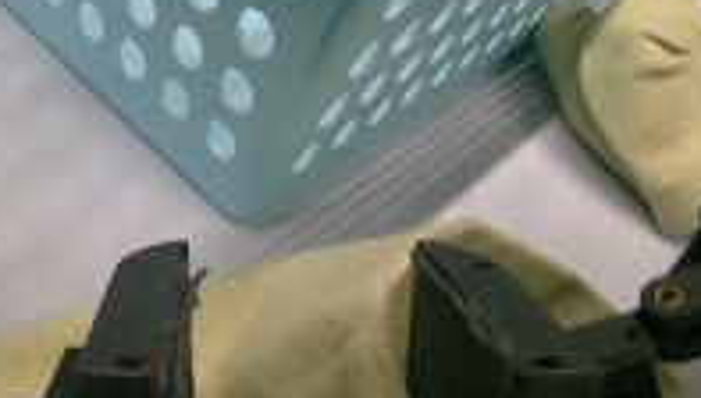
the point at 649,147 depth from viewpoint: 247 millimetres
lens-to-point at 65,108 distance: 190 millimetres
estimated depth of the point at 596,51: 251 millimetres
